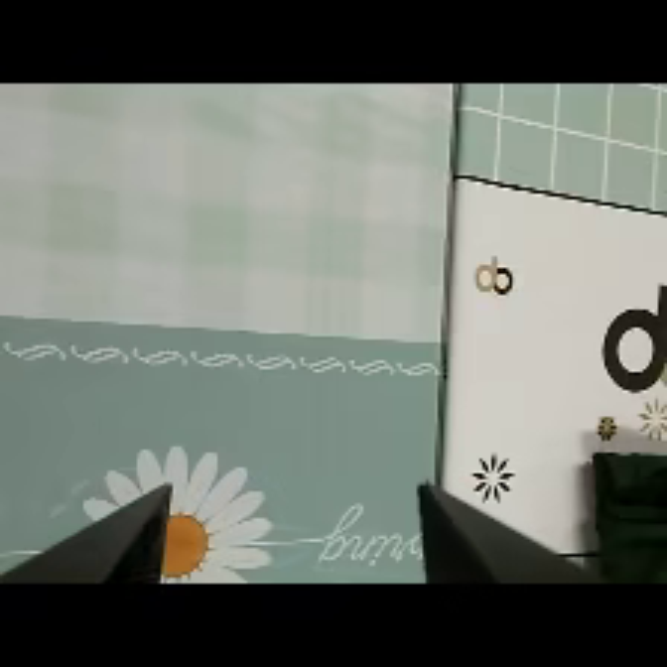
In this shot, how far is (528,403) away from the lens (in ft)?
1.695

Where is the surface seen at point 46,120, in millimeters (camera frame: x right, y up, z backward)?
(-140, 145, -395)

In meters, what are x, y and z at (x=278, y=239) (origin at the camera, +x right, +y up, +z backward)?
(-0.007, 0.086, -0.446)

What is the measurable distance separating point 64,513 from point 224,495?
96mm

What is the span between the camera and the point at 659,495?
0.539 metres

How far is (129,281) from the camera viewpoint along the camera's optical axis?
41.3 cm

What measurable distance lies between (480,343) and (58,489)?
0.307m

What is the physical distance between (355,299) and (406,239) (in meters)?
0.059

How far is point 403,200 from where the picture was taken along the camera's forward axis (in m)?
0.480

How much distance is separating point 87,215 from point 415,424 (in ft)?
0.845

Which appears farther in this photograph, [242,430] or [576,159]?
[576,159]

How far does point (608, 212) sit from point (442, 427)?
0.227m

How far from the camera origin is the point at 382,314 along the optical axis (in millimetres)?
474

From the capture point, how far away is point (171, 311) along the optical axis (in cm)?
42.2

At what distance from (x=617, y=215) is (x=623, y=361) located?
11.7 centimetres

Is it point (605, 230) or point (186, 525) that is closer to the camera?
point (186, 525)

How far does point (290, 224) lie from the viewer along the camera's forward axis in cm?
44.9

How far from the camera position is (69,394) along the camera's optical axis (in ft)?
1.312

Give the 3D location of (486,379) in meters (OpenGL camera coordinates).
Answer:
(0.145, -0.006, -0.503)

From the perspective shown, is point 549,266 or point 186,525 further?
point 549,266

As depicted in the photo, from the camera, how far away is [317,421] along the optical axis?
45.6 centimetres
